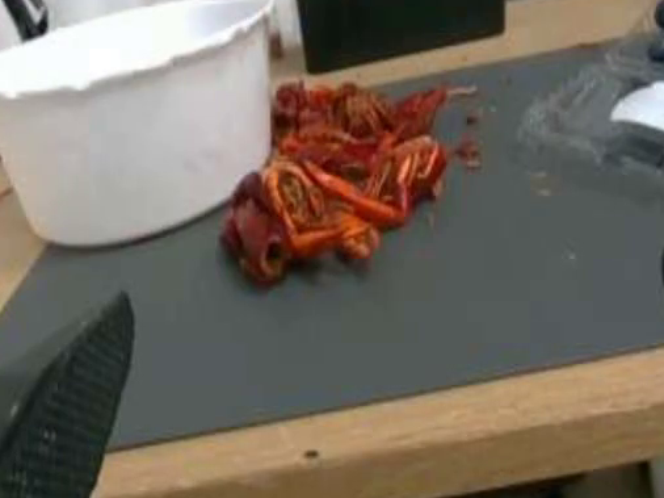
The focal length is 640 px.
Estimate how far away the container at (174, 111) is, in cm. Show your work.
Real size ≈ 18.3 cm
Edges: (3, 161), (268, 85)
Apparent size = √((268 - 3)² + (161 - 85)²) = 276 px
Depth = focal length · real size / apparent size = 640 · 18.3 / 276 = 42.4 cm
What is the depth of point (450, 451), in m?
0.25
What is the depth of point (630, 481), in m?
1.24
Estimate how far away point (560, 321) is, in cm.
29.0
